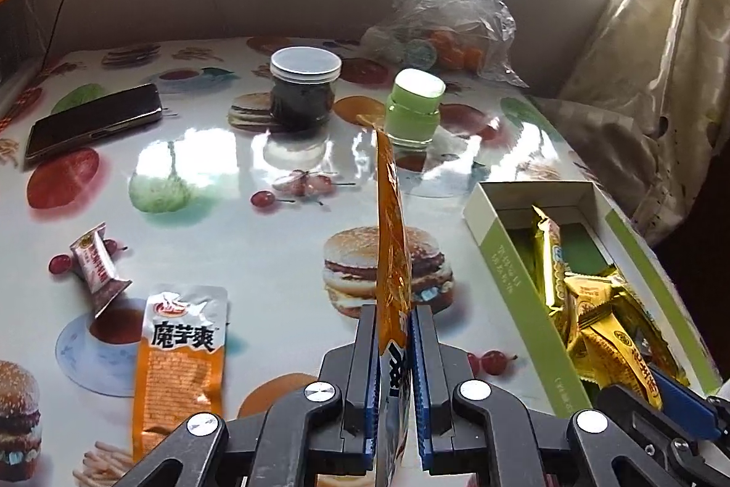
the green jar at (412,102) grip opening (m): 0.05
